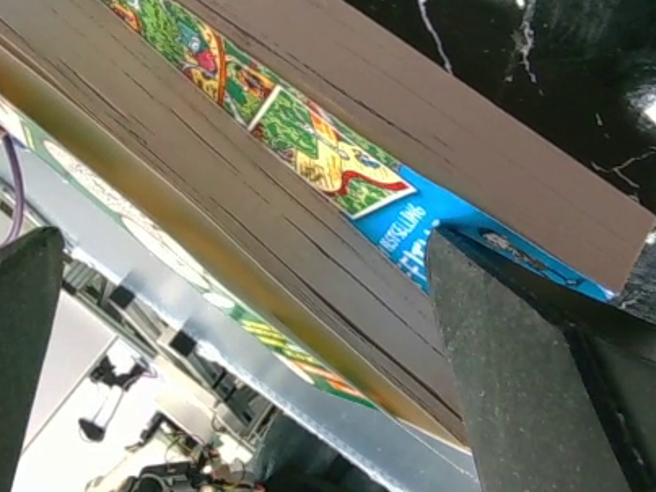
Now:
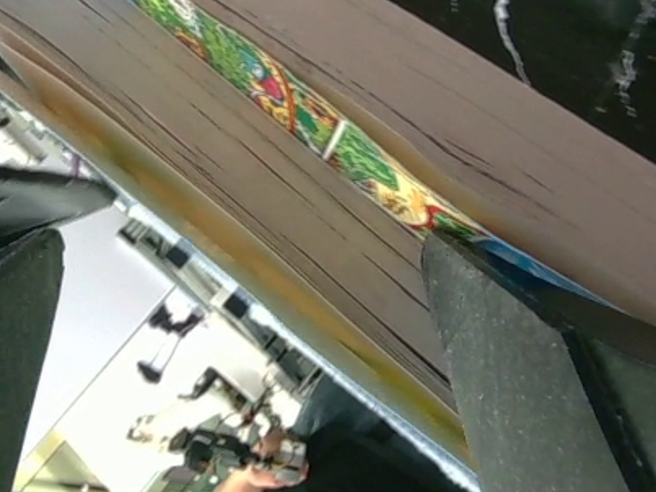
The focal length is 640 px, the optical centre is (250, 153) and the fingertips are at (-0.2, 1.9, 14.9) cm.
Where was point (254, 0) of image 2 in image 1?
out of view
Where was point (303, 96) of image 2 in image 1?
[238, 68]
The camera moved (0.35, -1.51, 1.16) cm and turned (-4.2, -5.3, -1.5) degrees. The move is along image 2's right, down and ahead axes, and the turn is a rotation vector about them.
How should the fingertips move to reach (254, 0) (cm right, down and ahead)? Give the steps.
Same point in image 1: out of view, so can't triangulate
Depth by eye ≈ 13.0 cm
Right of the camera = (x - centre x) * depth / focal length = (254 - 250) * 13.0 / 640 = 0.1 cm
Down from the camera = (y - centre y) * depth / focal length = (0 - 153) * 13.0 / 640 = -3.1 cm
Offset = (right, down, depth) - fingertips = (0.1, -3.1, 13.0) - (-0.2, 1.9, 14.9) = (0.3, -5.0, -1.9) cm
Would the fingertips close on that exact spot? no
